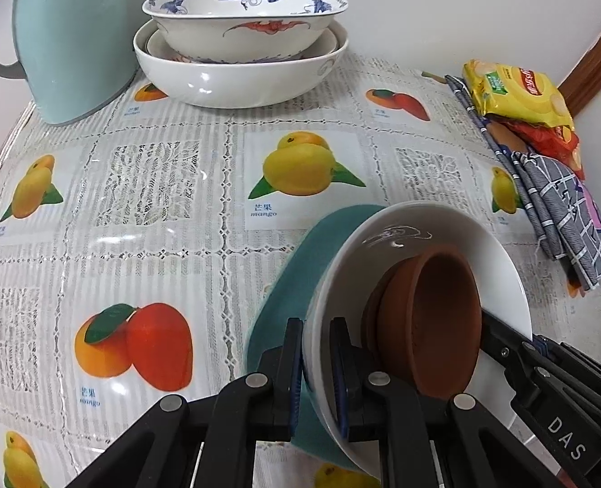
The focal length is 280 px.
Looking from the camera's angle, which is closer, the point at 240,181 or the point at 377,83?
the point at 240,181

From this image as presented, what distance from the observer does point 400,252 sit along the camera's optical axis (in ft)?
0.416

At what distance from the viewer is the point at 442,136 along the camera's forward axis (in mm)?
267

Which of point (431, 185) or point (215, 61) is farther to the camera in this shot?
point (431, 185)

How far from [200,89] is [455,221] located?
18.5cm

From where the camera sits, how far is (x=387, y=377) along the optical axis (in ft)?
0.245

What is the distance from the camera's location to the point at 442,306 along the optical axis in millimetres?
123

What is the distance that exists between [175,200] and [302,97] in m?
0.160

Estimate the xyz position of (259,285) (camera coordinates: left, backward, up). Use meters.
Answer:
(0.025, -0.166, -0.025)

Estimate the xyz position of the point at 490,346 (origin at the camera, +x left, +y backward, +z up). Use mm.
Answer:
(-96, -110, -51)

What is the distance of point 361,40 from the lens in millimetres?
311

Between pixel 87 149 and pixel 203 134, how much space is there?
111 mm

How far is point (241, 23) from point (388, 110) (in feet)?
0.606

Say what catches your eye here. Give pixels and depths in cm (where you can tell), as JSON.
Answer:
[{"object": "table", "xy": [175, 231], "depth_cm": 16.9}, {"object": "crane-pattern bowl", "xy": [248, 14]}, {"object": "brown clay dish", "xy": [433, 326], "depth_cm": 12.2}, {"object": "pale blue jug", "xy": [71, 32]}, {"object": "larger white bowl", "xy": [238, 82], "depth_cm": 16.4}, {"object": "teal plate", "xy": [293, 267], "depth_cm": 14.1}]

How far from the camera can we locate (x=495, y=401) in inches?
3.94

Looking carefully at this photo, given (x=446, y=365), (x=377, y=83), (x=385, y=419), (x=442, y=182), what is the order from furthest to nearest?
(x=377, y=83), (x=442, y=182), (x=446, y=365), (x=385, y=419)

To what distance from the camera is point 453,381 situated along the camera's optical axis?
0.105m

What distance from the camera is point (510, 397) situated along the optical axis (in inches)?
3.66
